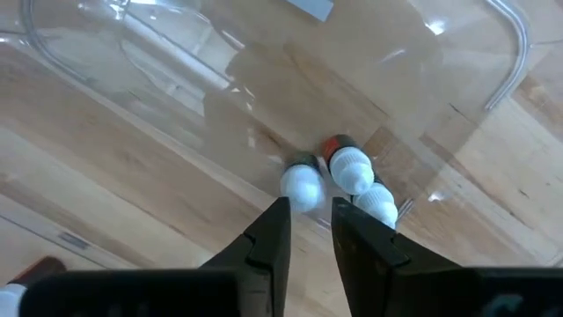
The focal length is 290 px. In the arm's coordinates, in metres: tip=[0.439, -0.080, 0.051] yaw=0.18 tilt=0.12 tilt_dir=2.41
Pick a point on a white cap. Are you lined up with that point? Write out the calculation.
White cap: at (350, 163)
Going straight down, the gripper lands at: (313, 197)
Error right in the image ≈ 0.016 m
Error up in the image ≈ 0.013 m
Image right, in the arm's axes = (cos(yaw), sin(yaw)) = (cos(0.18), sin(0.18)) = (0.984, 0.179)
Image up, in the arm's axes = (-sin(yaw), cos(yaw)) = (-0.179, 0.984)
Move = error right × image right + error up × image up = 0.016 × (0.984, 0.179) + 0.013 × (-0.179, 0.984) = (0.013, 0.016) m
Target = tip + move = (0.439, -0.080) + (0.013, 0.016) = (0.452, -0.064) m
Length of the move = √(0.013² + 0.016²) = 0.021 m
Lined up (within 0.02 m)? 0.021 ≥ 0.02, so no
